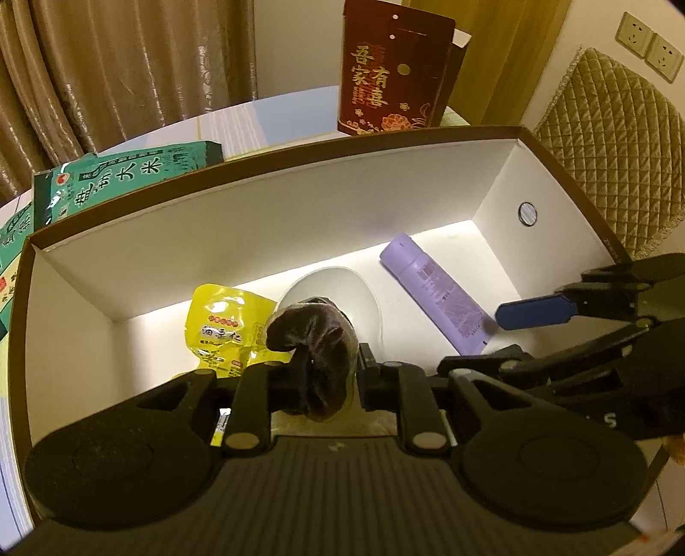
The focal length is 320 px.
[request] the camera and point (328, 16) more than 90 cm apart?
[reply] No
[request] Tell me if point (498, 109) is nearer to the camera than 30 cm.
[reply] No
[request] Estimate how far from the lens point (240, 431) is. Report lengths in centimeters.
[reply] Around 6.3 cm
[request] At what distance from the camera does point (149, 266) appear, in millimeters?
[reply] Around 174 mm
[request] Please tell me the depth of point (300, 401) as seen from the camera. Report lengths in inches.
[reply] Around 3.8 in
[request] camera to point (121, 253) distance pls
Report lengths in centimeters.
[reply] Around 15.4 cm
